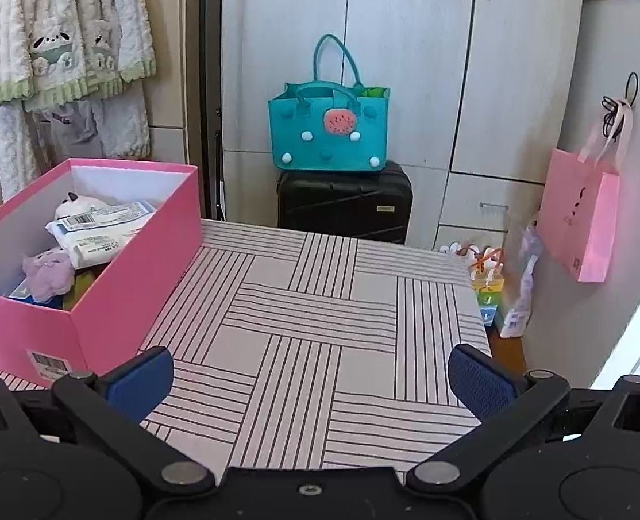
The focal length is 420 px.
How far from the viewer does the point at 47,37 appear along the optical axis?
2.593 ft

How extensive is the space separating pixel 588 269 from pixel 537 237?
37.5 cm

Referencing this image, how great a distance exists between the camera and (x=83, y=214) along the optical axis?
1.540 feet

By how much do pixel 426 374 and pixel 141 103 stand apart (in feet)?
4.185

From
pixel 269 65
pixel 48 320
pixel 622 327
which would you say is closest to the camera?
pixel 48 320

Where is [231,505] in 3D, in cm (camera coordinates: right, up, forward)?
(-1.2, -3.3, 5.0)

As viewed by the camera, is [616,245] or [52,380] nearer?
[52,380]

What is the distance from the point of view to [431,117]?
3.823 feet

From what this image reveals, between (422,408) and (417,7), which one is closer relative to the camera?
(422,408)

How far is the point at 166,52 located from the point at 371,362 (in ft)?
4.040

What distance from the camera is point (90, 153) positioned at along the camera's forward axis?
1428 millimetres

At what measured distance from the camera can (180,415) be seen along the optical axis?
330 mm

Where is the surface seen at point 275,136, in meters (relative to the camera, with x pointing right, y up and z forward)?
(-0.112, 0.312, 1.050)

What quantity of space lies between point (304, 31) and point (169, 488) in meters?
1.202

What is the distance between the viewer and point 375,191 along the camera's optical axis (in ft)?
3.519

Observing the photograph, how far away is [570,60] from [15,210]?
1364 mm

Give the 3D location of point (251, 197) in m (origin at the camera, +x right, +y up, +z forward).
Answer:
(-0.218, 0.198, 1.348)

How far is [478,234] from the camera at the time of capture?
135.8cm

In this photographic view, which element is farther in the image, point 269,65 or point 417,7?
point 269,65

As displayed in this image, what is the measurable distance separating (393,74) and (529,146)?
0.475 meters

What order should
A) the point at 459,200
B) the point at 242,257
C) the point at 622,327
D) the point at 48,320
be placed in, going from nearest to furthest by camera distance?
the point at 48,320 → the point at 242,257 → the point at 622,327 → the point at 459,200

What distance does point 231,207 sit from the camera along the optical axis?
1.369m

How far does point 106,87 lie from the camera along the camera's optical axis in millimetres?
1049
